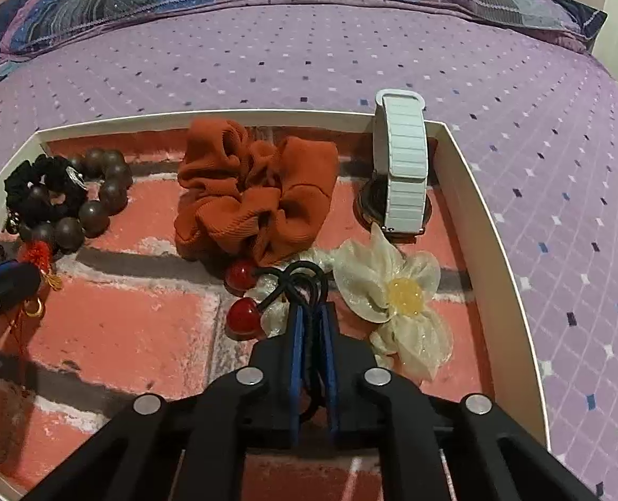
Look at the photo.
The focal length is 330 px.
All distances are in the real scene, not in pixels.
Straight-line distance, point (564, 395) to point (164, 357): 8 inches.
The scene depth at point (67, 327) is 5 inches.
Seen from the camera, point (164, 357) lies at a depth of 5 inches.
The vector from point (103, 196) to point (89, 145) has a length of 3 inches.
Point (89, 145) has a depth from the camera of 8 inches.
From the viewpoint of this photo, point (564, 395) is 4 inches away.
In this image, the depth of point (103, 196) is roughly 7 inches.
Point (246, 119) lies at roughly 8 inches from the camera.
